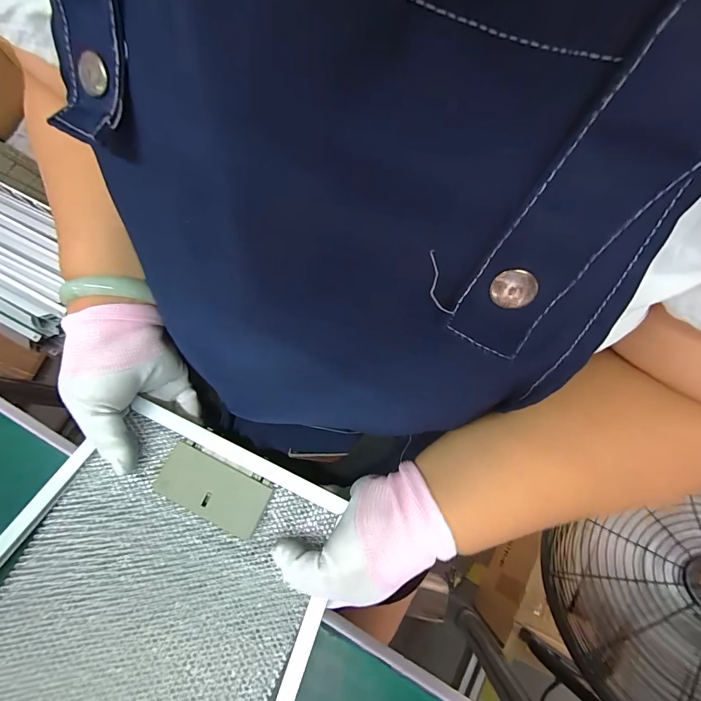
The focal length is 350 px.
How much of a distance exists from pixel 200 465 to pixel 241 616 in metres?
0.109

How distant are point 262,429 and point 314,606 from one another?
0.421 feet

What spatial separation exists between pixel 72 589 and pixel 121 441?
11.1 cm

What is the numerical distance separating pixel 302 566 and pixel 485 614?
0.767 m

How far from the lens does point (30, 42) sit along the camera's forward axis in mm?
188

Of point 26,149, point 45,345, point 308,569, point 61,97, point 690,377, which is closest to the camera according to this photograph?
point 690,377

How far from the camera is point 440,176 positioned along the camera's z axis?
0.115 metres

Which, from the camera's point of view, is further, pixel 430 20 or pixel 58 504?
pixel 58 504

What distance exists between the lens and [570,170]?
0.313 ft

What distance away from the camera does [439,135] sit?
0.110 m

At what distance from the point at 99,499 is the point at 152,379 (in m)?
0.097

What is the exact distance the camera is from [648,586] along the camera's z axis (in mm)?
519

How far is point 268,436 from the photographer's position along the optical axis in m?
0.281

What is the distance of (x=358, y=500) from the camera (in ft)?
0.793

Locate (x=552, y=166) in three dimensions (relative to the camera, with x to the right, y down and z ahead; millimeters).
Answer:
(56, -51, 97)

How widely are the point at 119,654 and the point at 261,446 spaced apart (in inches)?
6.70

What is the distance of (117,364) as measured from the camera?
0.838 ft

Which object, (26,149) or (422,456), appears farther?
(26,149)

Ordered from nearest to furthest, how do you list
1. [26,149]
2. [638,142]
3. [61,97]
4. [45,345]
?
[638,142] < [61,97] < [45,345] < [26,149]

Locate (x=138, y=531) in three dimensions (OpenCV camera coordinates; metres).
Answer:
(-0.159, 0.136, 0.263)

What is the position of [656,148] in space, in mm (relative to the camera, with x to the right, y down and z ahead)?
(75, -49, 85)

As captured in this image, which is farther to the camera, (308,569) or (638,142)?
(308,569)

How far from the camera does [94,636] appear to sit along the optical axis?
0.250 metres
